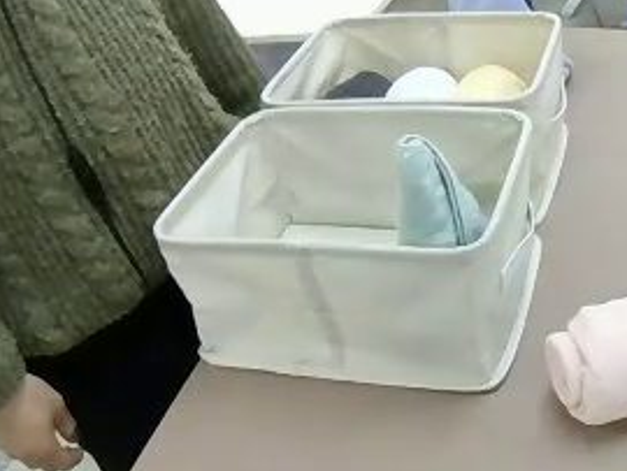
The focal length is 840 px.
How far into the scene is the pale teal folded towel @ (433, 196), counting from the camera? 23 in.
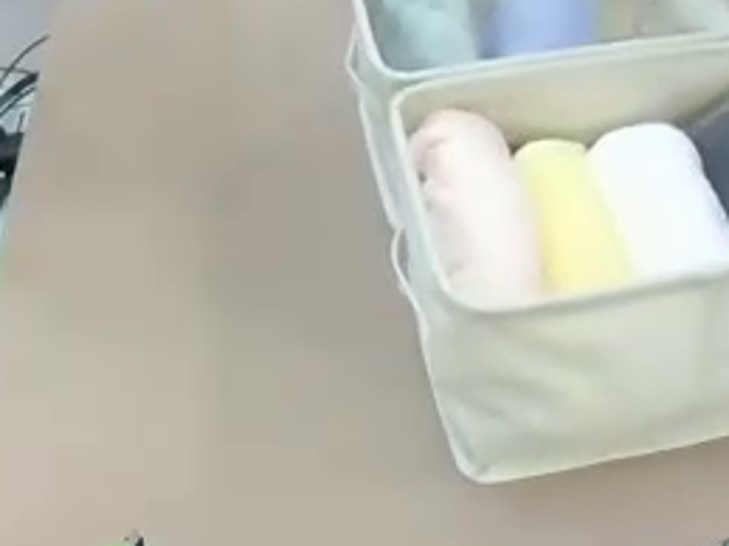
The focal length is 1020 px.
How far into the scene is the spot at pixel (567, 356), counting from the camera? 21 in.
